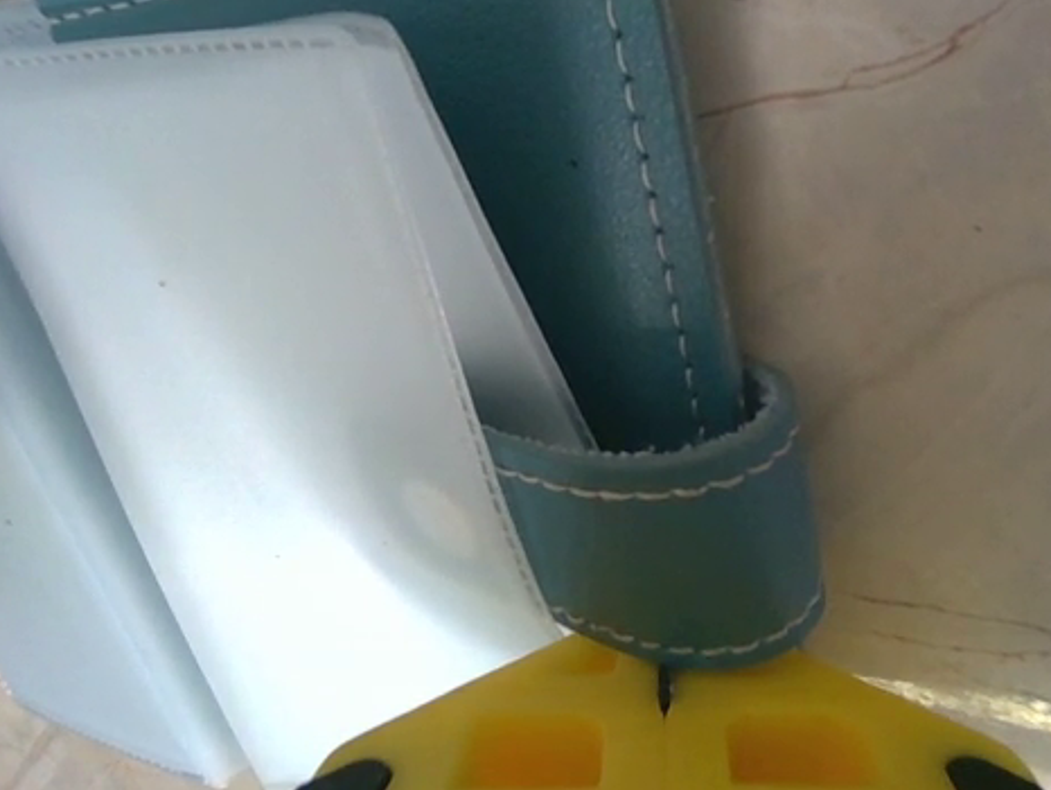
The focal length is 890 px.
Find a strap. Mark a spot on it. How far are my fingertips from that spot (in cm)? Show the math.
Where the fingertips would meet: pixel (664, 662), depth: about 9.3 cm
Strap: pixel (677, 556), depth: about 7.1 cm
Ahead = object depth - fingertip depth = 7.1 - 9.3 = -2.2 cm
Right of the fingertips: about 0.1 cm
Down from the fingertips: about -1.7 cm
Distance = sqrt(ahead^2 + right^2 + down^2) = sqrt((-2.2)^2 + 0.1^2 + (-1.7)^2) = 2.8 cm
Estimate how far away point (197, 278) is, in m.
0.081
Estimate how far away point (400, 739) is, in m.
0.065
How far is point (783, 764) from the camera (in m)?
0.070
